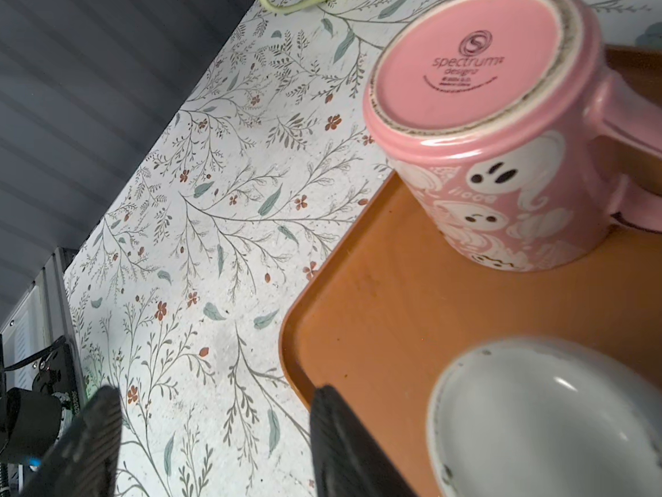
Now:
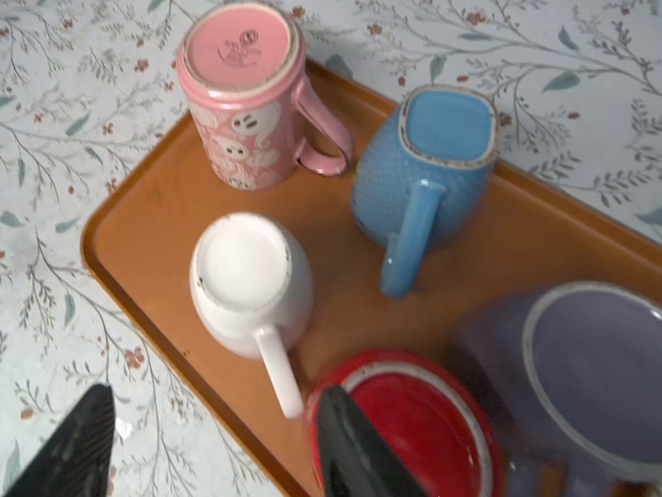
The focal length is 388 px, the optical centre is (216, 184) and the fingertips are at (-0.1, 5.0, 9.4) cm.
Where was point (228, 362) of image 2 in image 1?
out of view
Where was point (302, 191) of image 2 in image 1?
[639, 273]
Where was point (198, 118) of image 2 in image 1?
[409, 180]
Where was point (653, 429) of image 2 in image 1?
out of view
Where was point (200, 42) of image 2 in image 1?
[394, 75]
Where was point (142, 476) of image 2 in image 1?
out of view
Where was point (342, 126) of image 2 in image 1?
out of view
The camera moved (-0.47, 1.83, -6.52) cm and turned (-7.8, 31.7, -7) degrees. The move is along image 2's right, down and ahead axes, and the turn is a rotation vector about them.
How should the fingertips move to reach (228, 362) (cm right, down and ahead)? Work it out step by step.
Match in image 1: out of view, so can't triangulate
Depth by eye ≈ 28.4 cm
Right of the camera ≈ 0.9 cm
Down from the camera ≈ 12.2 cm
Offset = (right, down, depth) - fingertips = (0.9, 12.2, 28.4) - (-0.1, 5.0, 9.4) = (1.0, 7.2, 19.0) cm
Between the fingers? no
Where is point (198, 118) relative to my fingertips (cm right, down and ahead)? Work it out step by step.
Match in image 1: (409, 180)
Lens distortion: small, but non-square pixels can throw off triangulation
Depth by eye ≈ 26.6 cm
Right of the camera ≈ -1.2 cm
Down from the camera ≈ -4.2 cm
Offset = (right, down, depth) - fingertips = (-1.2, -4.2, 26.6) - (-0.1, 5.0, 9.4) = (-1.1, -9.2, 17.2) cm
Between the fingers? no
